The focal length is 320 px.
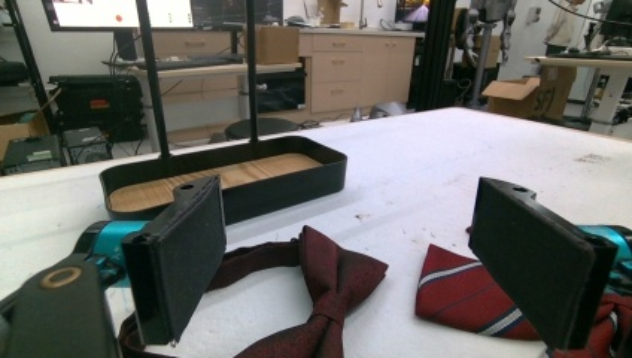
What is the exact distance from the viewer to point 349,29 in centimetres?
288.0

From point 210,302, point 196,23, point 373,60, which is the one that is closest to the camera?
point 210,302

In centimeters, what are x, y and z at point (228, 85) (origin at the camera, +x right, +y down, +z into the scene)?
(-64.0, -68.3, 236.6)

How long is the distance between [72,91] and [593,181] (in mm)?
2737

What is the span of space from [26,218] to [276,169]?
0.207 meters

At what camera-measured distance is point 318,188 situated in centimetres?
28.8

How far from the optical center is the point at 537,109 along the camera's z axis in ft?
6.754

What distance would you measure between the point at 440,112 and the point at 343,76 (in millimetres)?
2521

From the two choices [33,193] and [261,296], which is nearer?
[261,296]

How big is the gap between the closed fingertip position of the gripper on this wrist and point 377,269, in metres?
0.093

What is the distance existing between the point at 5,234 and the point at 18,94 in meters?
2.686

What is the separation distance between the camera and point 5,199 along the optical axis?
283 millimetres

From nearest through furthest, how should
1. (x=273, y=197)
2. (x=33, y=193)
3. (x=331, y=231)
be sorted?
(x=331, y=231) → (x=273, y=197) → (x=33, y=193)

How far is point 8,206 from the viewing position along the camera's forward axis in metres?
0.270

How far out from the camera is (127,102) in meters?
2.376

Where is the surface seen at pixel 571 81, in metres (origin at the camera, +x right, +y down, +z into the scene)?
(1.662, -0.637, 2.088)

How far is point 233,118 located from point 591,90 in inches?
143.47

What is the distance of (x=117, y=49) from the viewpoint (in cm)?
154.7

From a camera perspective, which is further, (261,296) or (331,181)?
(331,181)

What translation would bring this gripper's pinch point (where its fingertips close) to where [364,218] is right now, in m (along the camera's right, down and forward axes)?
(0.029, 0.024, 0.149)

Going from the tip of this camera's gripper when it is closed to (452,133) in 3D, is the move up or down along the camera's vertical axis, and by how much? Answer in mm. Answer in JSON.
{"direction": "up", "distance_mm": 79}

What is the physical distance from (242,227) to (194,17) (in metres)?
1.730

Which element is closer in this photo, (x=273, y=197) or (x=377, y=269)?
(x=377, y=269)

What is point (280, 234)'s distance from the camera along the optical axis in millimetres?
237

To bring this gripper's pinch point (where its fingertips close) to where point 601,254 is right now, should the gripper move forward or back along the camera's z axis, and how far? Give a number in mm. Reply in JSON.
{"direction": "back", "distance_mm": 54}

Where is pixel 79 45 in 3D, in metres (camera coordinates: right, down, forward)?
(-1.795, -1.014, 2.435)

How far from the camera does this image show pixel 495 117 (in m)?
0.618
